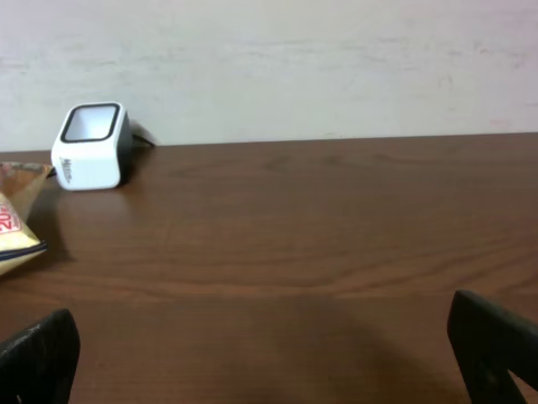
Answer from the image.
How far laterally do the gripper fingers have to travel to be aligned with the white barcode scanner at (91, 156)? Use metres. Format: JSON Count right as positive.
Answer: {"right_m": -0.213}
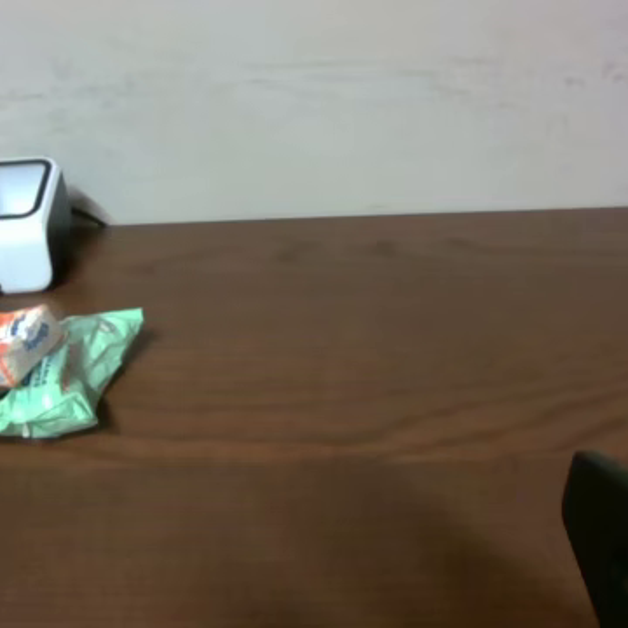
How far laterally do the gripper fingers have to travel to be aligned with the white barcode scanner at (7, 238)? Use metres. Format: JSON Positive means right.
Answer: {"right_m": -0.212}
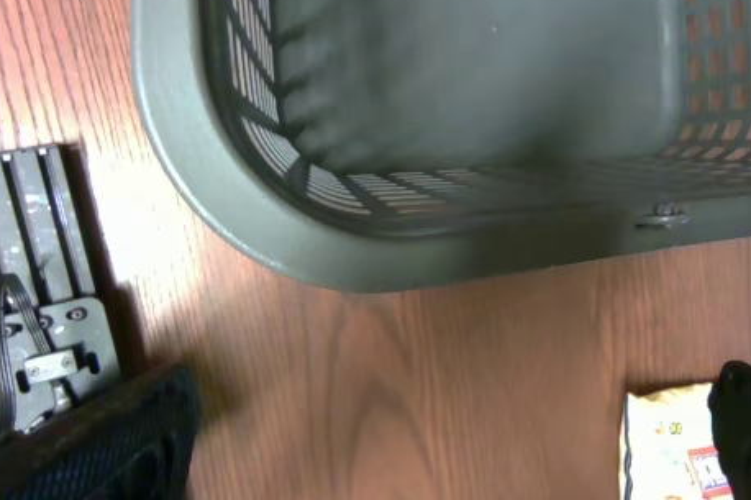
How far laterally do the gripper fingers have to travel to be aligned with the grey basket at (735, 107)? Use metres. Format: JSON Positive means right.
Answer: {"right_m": 0.238}
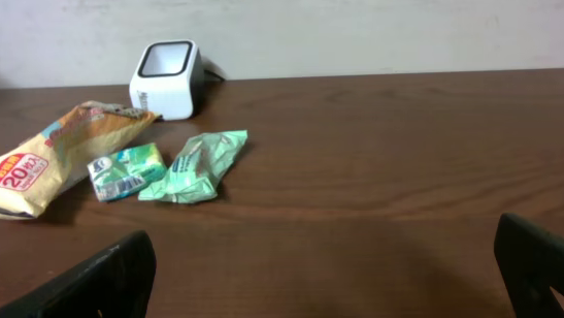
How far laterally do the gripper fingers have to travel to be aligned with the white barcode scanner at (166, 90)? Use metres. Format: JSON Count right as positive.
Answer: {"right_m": -0.213}
